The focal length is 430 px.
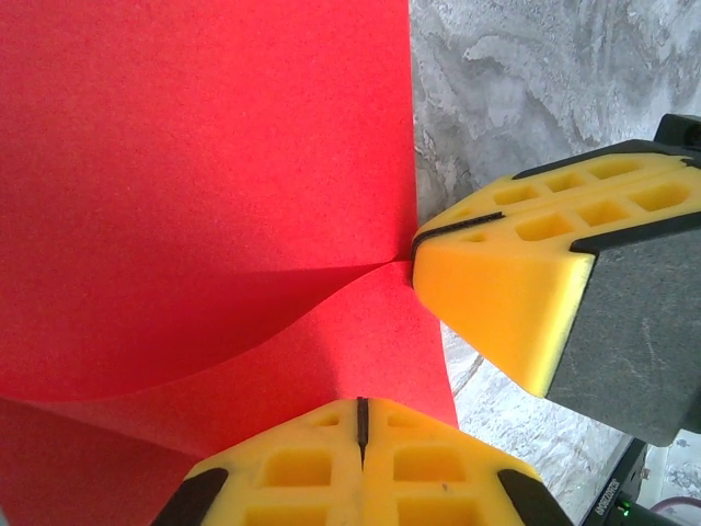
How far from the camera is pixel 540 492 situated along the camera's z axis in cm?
5.8

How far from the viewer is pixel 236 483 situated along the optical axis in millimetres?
60

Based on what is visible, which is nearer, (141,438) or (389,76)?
(141,438)

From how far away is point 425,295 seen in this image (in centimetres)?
10.6

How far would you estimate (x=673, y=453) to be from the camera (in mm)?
563

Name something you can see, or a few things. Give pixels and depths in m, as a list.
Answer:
- sheet (198, 164): 0.070 m

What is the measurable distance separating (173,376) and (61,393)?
16mm

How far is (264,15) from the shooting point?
0.074m

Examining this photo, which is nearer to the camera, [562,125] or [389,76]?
[389,76]

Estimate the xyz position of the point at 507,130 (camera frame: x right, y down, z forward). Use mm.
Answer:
(50, -44, 142)

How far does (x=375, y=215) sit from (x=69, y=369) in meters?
0.065

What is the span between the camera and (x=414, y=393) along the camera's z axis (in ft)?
0.414

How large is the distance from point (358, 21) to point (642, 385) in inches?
3.76

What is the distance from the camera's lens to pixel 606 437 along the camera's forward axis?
0.320m

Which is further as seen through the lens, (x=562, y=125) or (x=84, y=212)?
(x=562, y=125)

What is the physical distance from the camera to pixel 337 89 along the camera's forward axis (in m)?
0.087

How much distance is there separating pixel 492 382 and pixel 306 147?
125 millimetres

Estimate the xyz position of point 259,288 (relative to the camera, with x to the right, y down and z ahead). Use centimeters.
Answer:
(-1.8, 0.5, 8.2)
